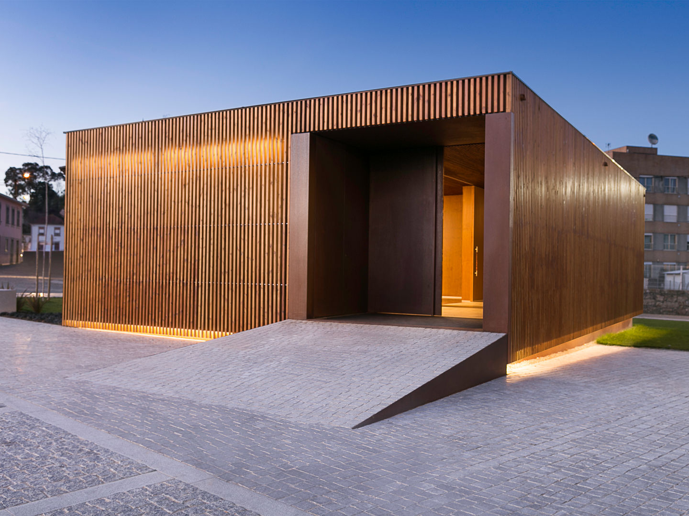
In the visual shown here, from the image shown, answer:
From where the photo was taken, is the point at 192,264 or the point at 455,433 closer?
the point at 455,433

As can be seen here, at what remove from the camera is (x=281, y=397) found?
7.23m

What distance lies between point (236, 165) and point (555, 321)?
7.38 metres

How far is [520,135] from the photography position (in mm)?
10106

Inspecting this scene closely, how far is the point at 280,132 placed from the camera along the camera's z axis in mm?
12215

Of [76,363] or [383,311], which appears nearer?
[76,363]

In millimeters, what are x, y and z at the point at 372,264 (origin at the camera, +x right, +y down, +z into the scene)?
(644, 147, 13742)

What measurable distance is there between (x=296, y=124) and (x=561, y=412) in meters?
7.55

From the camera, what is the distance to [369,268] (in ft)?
45.2

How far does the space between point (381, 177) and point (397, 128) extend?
2.46 m

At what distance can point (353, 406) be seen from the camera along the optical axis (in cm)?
668

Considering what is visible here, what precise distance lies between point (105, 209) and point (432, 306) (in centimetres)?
823

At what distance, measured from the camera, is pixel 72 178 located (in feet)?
49.6

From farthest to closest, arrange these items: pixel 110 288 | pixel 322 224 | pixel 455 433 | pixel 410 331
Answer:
pixel 110 288 > pixel 322 224 > pixel 410 331 > pixel 455 433

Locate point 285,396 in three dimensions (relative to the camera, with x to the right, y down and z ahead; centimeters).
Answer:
(-71, 167, 725)

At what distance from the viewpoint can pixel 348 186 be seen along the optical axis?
13039mm

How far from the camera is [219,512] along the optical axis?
3.82 meters

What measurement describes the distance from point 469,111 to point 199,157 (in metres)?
6.21

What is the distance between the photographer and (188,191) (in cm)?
1340

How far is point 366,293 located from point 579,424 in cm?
763

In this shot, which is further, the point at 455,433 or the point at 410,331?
the point at 410,331

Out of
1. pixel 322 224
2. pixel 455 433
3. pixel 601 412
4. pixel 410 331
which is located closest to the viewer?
pixel 455 433

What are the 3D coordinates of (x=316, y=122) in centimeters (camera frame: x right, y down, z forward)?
(-55, -266, 1172)
